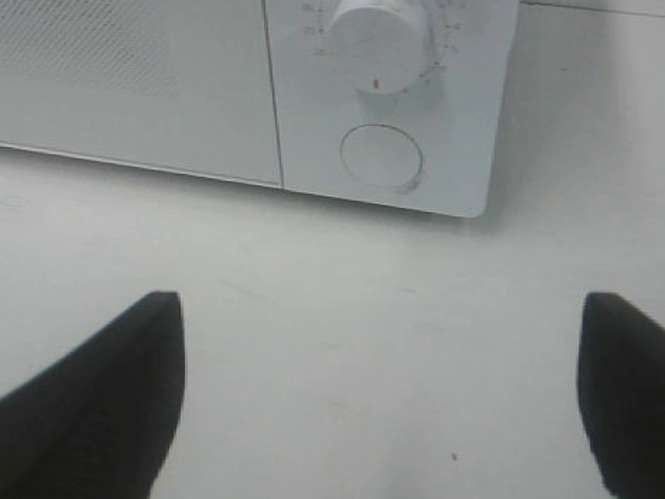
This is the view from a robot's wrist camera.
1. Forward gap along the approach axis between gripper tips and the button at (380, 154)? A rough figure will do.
7in.
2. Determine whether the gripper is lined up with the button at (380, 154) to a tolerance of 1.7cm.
No.
